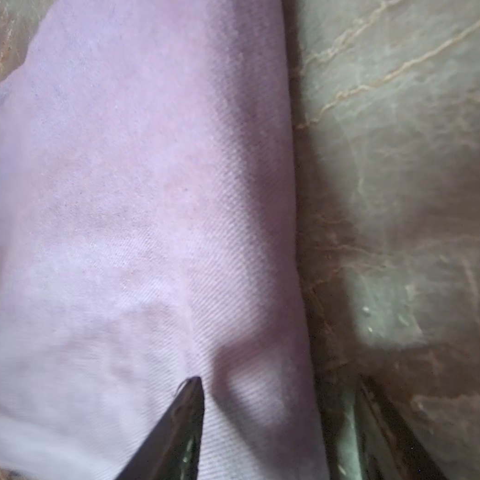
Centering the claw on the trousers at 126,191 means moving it 5.9cm left and 4.4cm up.
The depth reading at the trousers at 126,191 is 11.9cm.
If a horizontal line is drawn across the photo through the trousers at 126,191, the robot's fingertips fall below it.
